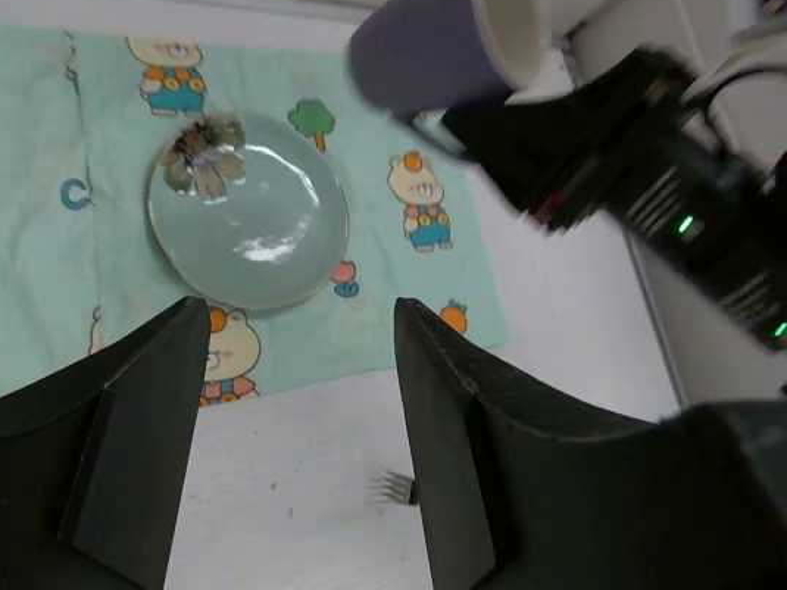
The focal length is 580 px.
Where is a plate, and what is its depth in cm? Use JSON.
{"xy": [262, 244], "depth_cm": 55.3}
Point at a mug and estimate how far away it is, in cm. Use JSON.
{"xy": [458, 38], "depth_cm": 30.2}
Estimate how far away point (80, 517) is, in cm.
7.2
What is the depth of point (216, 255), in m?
0.53
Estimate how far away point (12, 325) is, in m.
0.44
